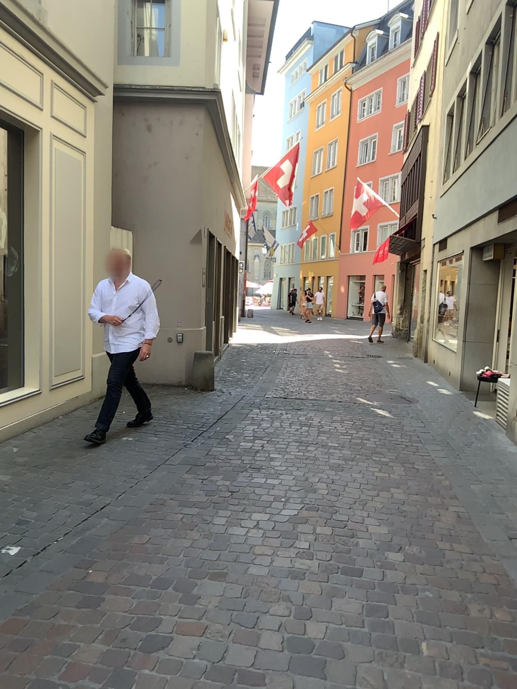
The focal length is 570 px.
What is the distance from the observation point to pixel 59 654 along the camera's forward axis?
218 centimetres

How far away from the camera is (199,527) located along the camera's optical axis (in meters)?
3.38

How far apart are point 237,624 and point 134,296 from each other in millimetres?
3123

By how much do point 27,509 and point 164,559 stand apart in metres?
1.14

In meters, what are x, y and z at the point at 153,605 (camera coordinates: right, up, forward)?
(-0.47, -1.15, 2.52)

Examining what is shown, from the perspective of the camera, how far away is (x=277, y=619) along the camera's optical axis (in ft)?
8.04

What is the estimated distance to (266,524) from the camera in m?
3.44

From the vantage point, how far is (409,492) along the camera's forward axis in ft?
13.6

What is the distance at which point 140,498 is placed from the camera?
12.6 ft

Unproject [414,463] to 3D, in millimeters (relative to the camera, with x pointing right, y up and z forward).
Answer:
(1321, -1027, 4898)

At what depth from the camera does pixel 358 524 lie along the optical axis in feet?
11.5

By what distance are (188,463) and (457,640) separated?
8.78 feet

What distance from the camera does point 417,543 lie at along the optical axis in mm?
3291

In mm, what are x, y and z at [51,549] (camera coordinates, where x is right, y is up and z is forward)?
(-1113, -1104, 3070)

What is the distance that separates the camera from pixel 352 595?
268 centimetres
